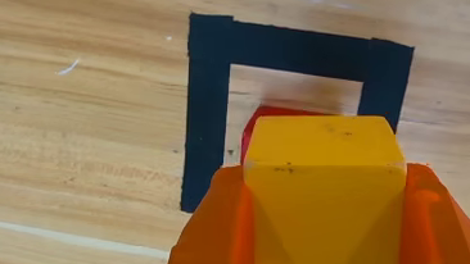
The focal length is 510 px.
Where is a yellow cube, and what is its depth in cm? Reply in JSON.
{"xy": [324, 176], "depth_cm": 13.2}
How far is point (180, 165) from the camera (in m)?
0.26
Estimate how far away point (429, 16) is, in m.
0.22
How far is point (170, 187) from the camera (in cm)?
26.3
